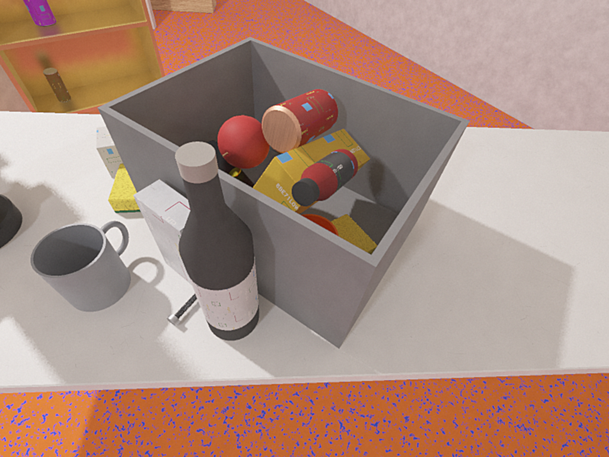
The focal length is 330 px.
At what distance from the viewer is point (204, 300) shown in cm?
37.6

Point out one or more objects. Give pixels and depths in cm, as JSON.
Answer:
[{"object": "bolt", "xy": [181, 311], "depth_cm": 47.4}, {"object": "can", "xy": [299, 119], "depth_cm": 43.8}, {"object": "bottle", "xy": [325, 177], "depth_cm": 37.9}]

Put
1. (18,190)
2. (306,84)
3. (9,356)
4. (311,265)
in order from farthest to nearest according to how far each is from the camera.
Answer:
1. (18,190)
2. (306,84)
3. (9,356)
4. (311,265)

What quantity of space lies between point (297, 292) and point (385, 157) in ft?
0.960

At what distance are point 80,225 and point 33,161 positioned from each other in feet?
1.123

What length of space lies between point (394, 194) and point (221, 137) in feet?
1.065

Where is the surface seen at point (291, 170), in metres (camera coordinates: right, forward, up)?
(-0.016, 0.426, 0.075)

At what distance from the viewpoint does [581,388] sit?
45.69 inches

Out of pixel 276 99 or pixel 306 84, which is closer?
pixel 306 84

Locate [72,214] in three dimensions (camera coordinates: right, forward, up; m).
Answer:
(-0.414, 0.585, 0.025)

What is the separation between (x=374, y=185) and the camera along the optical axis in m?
0.624

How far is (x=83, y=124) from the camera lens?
747 millimetres

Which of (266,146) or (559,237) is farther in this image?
(559,237)

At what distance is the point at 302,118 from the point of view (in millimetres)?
443

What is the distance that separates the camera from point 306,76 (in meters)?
0.558

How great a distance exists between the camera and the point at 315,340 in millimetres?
474

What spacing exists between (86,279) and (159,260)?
125 millimetres

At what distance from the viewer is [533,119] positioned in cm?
217.9
